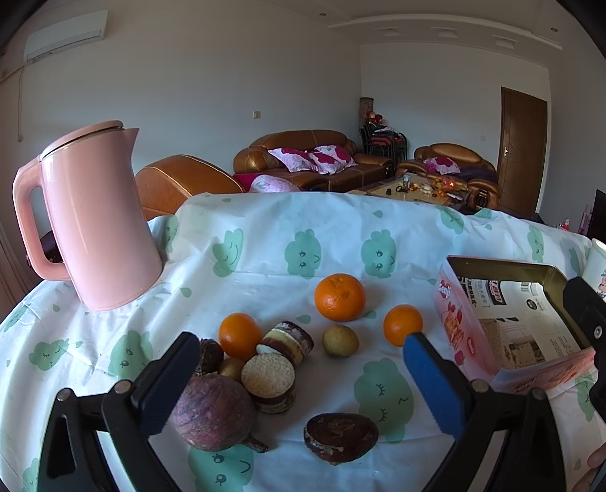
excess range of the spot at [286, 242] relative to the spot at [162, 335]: 4.7 in.
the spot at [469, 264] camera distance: 8.9 in.
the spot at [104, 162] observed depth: 7.6 in.
